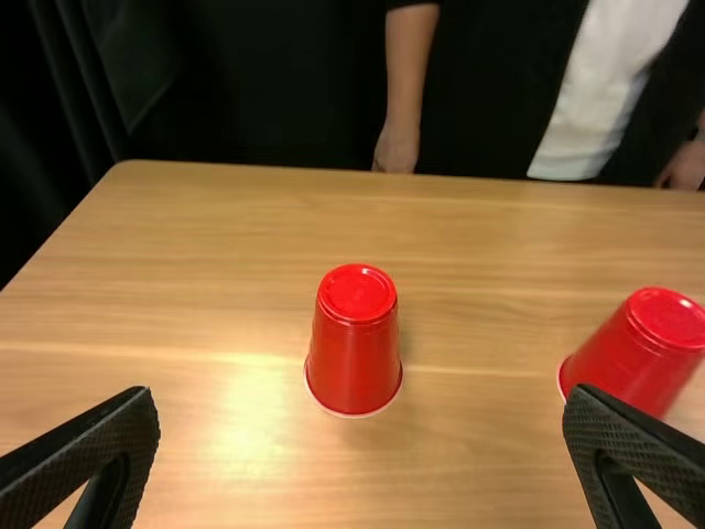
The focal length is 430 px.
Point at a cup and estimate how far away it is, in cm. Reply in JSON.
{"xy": [354, 364], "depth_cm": 34.7}
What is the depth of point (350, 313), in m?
0.325
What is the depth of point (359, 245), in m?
0.546
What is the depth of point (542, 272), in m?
0.522
